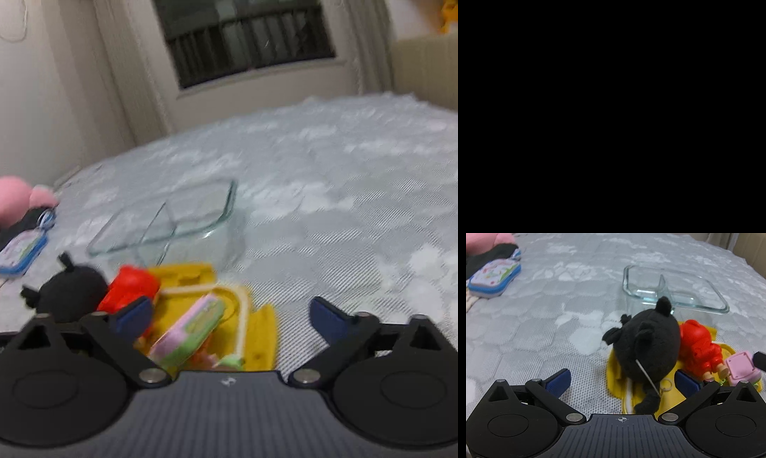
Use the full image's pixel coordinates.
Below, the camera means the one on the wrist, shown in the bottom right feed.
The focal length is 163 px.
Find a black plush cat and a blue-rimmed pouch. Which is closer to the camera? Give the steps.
Black plush cat: at (650, 346), depth ~ 13.8 cm
Blue-rimmed pouch: at (496, 276), depth ~ 28.5 cm
Depths: 13.8 < 28.5
Closer: black plush cat
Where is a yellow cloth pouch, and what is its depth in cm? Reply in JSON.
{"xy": [617, 372], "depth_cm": 17.7}
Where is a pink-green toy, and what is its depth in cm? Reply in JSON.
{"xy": [741, 367], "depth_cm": 16.2}
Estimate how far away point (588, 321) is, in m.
0.25
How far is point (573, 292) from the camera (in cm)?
30.9
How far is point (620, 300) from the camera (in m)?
0.30
